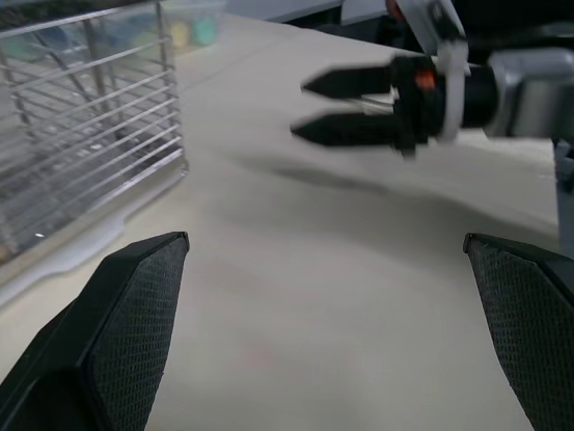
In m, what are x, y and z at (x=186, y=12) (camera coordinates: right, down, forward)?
(-0.135, -0.273, 0.549)

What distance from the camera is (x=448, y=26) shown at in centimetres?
25.1

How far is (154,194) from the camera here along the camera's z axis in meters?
0.309

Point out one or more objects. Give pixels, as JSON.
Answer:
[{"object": "basket", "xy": [62, 122]}]

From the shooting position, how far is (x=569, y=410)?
2.52 inches

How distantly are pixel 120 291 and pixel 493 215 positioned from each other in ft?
1.006

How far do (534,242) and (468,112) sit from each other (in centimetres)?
10.7

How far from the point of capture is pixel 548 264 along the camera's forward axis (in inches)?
2.88

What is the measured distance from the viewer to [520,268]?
0.259 feet

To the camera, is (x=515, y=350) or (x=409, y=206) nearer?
(x=515, y=350)

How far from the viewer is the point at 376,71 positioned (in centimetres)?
30.7

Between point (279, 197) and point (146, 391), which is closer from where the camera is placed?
point (146, 391)

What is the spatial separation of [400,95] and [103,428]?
25.4 cm

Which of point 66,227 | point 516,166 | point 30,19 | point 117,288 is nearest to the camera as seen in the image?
point 117,288

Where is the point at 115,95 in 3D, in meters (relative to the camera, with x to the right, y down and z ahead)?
(-0.105, -0.074, 0.251)

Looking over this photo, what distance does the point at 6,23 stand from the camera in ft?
0.565

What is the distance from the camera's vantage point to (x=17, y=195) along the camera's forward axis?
8.78 inches

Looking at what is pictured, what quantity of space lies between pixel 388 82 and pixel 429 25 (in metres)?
0.056
